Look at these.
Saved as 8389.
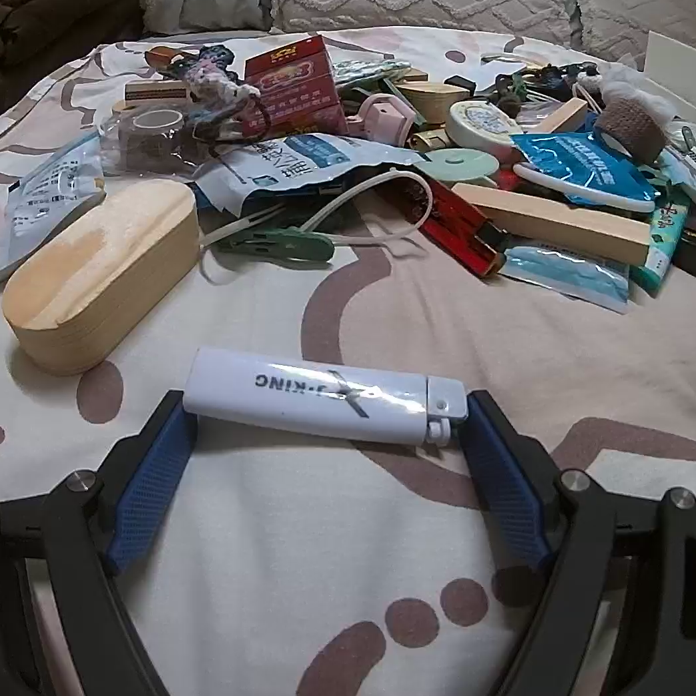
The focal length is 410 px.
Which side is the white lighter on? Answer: left
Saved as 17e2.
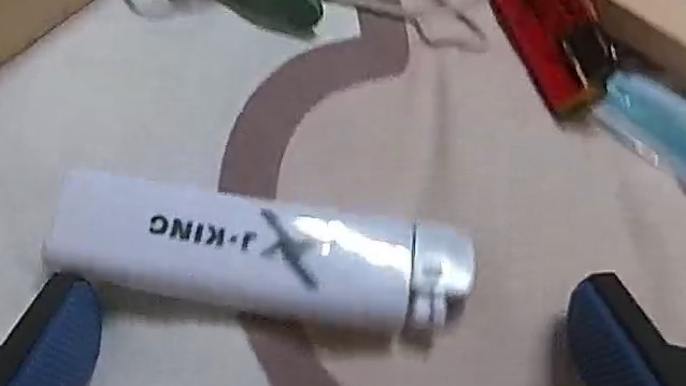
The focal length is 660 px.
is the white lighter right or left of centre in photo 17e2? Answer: left
